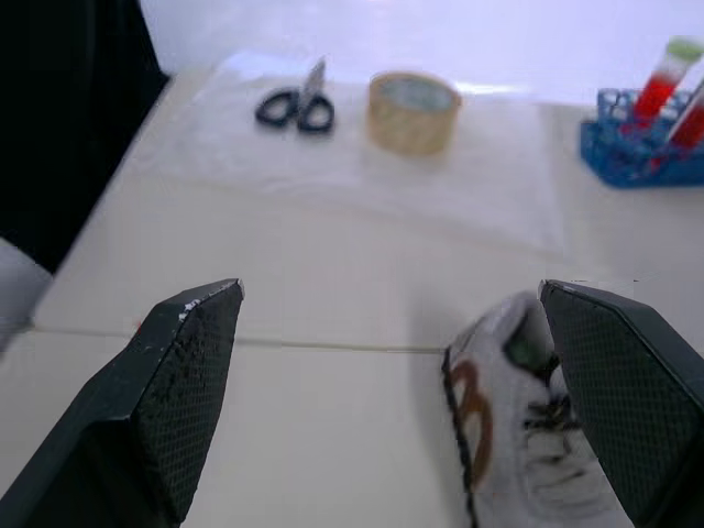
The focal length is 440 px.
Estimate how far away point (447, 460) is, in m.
0.227
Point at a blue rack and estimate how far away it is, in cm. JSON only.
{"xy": [644, 160], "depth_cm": 41.9}
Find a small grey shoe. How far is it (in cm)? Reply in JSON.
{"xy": [512, 418], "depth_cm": 20.1}
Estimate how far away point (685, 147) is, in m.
0.418
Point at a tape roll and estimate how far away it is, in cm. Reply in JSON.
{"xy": [413, 110], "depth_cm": 40.3}
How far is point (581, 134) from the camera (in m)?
0.476
